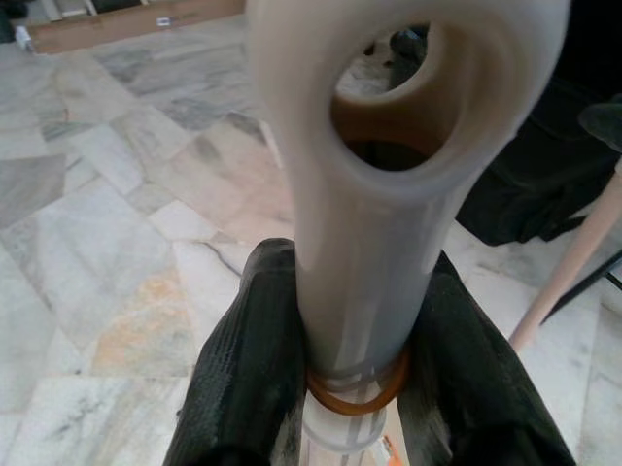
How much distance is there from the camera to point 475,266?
3.541 feet

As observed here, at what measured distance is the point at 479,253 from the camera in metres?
1.109

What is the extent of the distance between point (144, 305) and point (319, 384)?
0.984 meters

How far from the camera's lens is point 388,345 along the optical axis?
0.066 m

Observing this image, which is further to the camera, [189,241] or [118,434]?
[189,241]

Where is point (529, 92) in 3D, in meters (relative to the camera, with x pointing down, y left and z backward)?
(-0.022, -0.033, -0.062)

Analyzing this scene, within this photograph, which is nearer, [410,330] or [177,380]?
[410,330]

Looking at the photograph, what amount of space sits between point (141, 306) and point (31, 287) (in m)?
0.283

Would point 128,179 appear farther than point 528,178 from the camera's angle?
Yes

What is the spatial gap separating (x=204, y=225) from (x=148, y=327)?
31.8 cm

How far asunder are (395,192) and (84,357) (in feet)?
3.293

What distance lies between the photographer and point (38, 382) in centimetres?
83.8

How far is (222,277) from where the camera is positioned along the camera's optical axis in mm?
1011

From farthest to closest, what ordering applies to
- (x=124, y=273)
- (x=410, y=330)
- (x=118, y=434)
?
(x=124, y=273) > (x=118, y=434) > (x=410, y=330)

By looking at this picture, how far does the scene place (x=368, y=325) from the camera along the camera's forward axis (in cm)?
6.2

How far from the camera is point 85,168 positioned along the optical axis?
1238 mm

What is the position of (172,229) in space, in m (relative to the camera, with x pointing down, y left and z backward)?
(-0.005, 0.395, -1.100)

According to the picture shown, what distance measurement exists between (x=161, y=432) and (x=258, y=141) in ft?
3.011

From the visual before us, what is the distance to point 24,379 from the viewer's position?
84.3 cm

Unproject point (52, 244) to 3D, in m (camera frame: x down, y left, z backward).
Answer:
(0.034, 0.698, -1.055)

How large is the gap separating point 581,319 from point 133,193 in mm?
1269

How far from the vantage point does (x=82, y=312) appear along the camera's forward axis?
3.080 feet

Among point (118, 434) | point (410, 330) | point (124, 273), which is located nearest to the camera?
point (410, 330)
